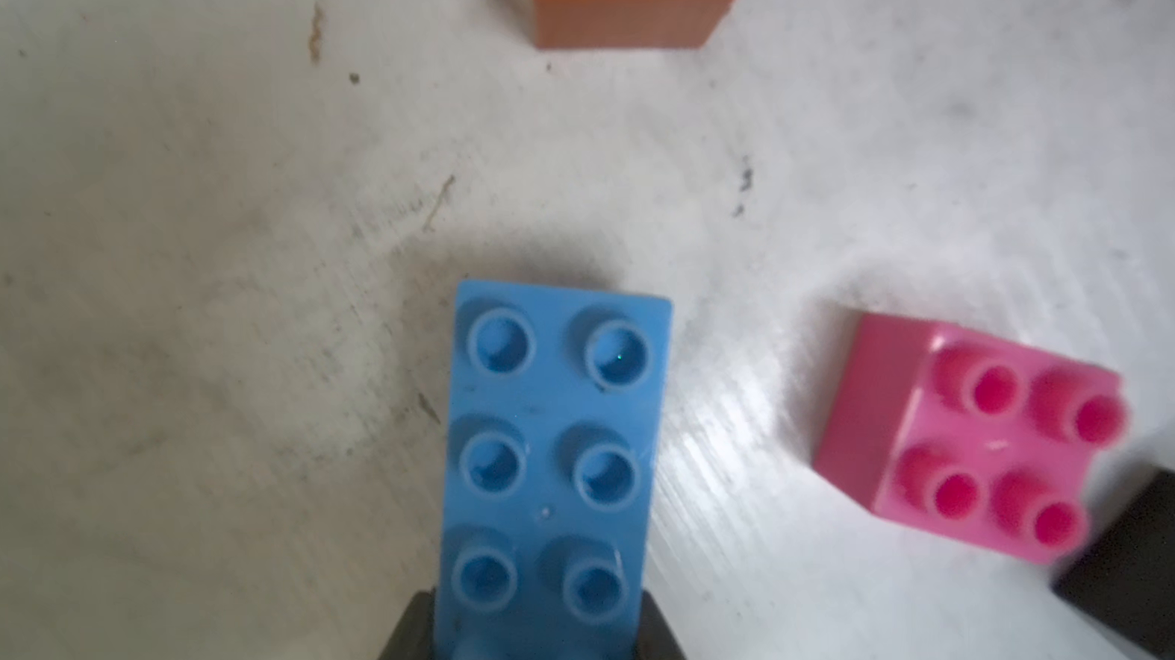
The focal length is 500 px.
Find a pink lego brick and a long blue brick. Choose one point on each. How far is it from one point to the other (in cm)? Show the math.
Pink lego brick: at (969, 423), depth ~ 8.0 cm
Long blue brick: at (560, 356), depth ~ 7.4 cm
Offset across the image ~ 6.7 cm
Depth offset = 8.0 - 7.4 = 0.6 cm
Distance = sqrt(offset across the image**2 + depth offset**2) = sqrt(6.7**2 + 0.6**2) = 6.7 cm
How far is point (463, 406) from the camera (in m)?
0.076
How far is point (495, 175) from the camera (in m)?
0.096
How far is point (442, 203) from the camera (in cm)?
9.7
